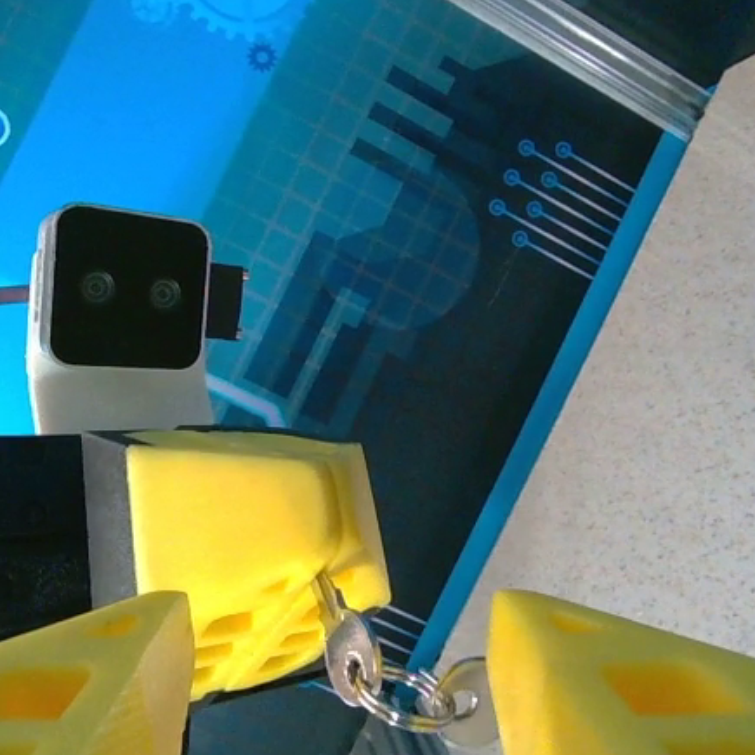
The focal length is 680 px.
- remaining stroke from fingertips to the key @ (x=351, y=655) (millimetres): 6
